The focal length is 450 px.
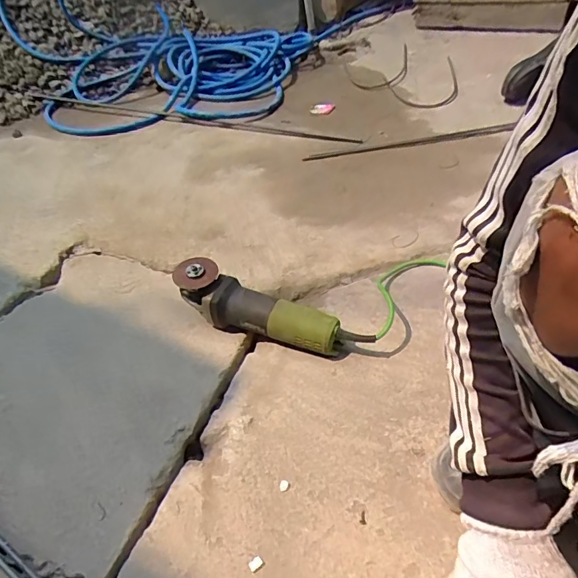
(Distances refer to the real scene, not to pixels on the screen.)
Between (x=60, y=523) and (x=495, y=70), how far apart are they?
170.7cm

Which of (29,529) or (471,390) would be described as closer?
(471,390)

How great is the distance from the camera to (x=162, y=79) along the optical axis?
6.061 ft

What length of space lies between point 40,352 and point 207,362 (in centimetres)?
31.3

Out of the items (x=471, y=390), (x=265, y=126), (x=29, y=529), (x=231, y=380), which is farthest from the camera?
(x=265, y=126)

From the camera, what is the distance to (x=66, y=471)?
599 millimetres

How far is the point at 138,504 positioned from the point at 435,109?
1.419 metres

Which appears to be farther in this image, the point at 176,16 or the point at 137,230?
the point at 176,16

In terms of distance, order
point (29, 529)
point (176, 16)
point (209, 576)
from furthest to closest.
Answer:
point (176, 16) → point (29, 529) → point (209, 576)

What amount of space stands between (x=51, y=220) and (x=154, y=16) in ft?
4.631

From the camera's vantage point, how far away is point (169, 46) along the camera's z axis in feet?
6.609

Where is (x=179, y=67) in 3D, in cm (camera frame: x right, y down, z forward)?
(-45.3, -91.2, 188.4)

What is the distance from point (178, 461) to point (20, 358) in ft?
1.249

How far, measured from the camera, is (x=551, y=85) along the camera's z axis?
27.7 cm

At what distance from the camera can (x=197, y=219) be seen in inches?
43.79

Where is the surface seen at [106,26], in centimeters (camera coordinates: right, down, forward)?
(-81.6, -116.6, 202.5)

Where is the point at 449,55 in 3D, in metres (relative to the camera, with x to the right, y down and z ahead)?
(0.570, -0.827, 1.669)

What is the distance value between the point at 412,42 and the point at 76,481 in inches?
72.74

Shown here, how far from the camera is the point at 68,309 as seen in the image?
33.88 inches

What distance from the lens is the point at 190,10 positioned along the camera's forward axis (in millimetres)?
2355

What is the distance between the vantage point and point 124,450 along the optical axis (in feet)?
2.034

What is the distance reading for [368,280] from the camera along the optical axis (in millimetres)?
864

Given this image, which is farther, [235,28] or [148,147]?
[235,28]
